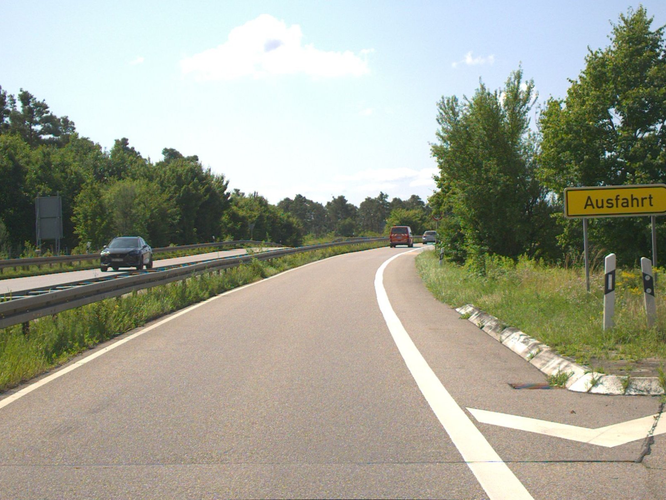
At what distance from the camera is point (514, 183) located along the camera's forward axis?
43533 millimetres

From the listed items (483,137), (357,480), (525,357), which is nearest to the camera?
(357,480)

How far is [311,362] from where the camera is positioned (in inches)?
678

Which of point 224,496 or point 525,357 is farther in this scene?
point 525,357

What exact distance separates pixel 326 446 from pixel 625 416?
2915mm

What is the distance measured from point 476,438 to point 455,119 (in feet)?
116

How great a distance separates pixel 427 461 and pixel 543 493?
1450mm

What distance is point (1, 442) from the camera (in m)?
11.0

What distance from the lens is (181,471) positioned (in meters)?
9.56

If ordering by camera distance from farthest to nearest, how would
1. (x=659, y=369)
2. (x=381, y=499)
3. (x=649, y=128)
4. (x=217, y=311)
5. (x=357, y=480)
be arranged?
(x=649, y=128) → (x=217, y=311) → (x=659, y=369) → (x=357, y=480) → (x=381, y=499)

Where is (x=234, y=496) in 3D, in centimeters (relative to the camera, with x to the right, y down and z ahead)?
(-59, 146, 854)

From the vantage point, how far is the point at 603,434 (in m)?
11.0

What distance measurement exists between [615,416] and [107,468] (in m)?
4.54

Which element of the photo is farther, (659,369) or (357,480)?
(659,369)

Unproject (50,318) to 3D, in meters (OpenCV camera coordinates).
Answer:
(-3.47, 0.83, 17.48)

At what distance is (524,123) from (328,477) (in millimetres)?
36868

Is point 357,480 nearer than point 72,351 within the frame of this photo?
Yes

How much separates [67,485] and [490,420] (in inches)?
162

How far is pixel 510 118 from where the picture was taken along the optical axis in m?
44.7

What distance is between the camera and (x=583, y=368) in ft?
48.5

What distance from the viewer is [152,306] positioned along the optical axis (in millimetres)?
25224

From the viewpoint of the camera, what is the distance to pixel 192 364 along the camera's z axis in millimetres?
17140

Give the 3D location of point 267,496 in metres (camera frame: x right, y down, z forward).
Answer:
(-0.39, 1.46, 8.53)
